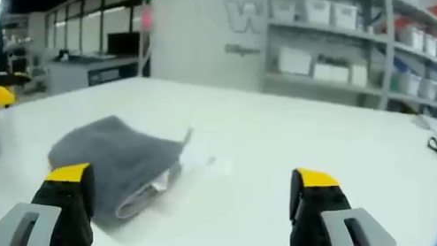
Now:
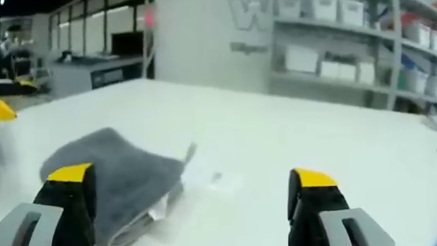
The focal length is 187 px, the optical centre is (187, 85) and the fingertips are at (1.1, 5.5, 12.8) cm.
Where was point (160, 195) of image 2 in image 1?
[161, 170]
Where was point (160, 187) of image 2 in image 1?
[161, 164]
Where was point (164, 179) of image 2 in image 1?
[165, 157]
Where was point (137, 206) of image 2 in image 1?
[141, 179]
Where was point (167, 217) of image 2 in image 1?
[168, 190]
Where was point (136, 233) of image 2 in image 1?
[140, 205]
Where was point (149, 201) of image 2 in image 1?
[152, 175]
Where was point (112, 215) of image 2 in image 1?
[119, 186]
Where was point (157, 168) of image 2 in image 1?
[158, 148]
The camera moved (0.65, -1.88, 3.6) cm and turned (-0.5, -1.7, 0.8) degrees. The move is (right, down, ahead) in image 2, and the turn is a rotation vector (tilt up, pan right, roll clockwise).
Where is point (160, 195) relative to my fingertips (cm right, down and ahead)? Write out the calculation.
Same point in image 1: (161, 170)
Lens distortion: too large to triangulate
Depth ≈ 18.3 cm
Right of the camera ≈ -3.0 cm
Down from the camera ≈ 12.3 cm
Offset = (right, down, depth) − fingertips = (-3.0, 12.3, 18.3) − (1.1, 5.5, 12.8) = (-4.1, 6.8, 5.5) cm
Between the fingers? no
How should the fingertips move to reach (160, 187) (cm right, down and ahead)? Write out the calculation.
Same point in image 1: (161, 164)
Lens distortion: too large to triangulate
Depth ≈ 19.1 cm
Right of the camera ≈ -3.1 cm
Down from the camera ≈ 11.7 cm
Offset = (right, down, depth) − fingertips = (-3.1, 11.7, 19.1) − (1.1, 5.5, 12.8) = (-4.2, 6.2, 6.3) cm
Between the fingers? no
